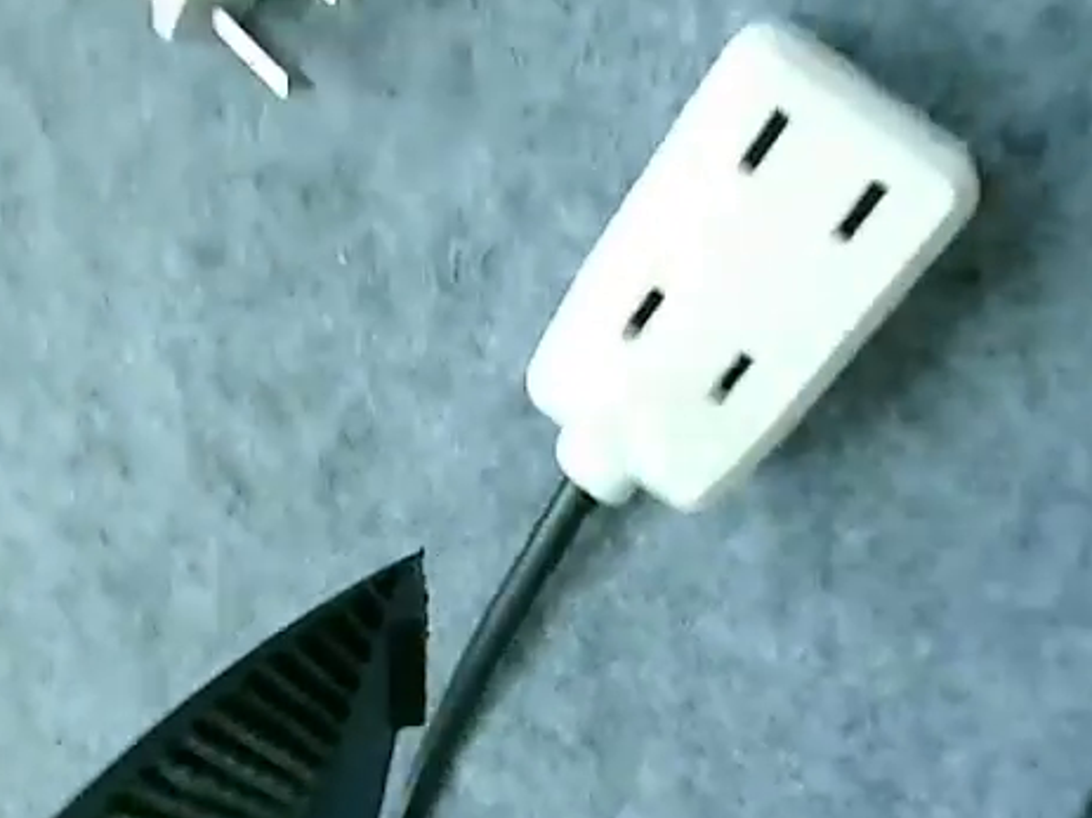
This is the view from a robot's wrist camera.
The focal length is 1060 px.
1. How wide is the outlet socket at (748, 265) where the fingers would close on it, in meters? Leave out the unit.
0.030
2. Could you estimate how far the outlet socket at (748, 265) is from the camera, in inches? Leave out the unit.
4.5
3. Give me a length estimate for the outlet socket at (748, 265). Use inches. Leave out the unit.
2.3
